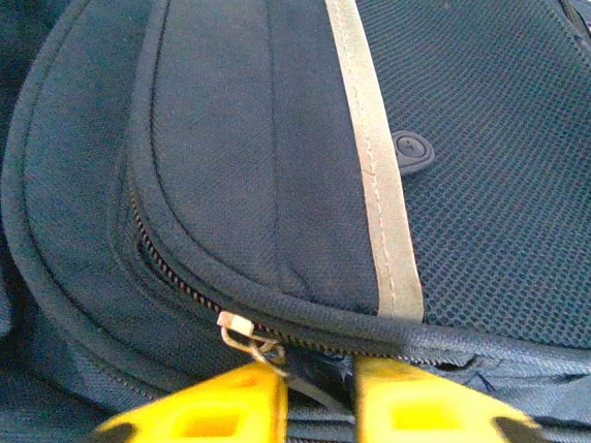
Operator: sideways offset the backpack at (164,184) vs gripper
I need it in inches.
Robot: 1.2 in left to line up with the backpack at (164,184).
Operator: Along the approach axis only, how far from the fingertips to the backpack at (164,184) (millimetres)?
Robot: Close to 7 mm.
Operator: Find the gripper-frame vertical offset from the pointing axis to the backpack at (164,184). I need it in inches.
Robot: The up/down move of the end effector in its own frame that lines it up with the backpack at (164,184) is 1.7 in up.
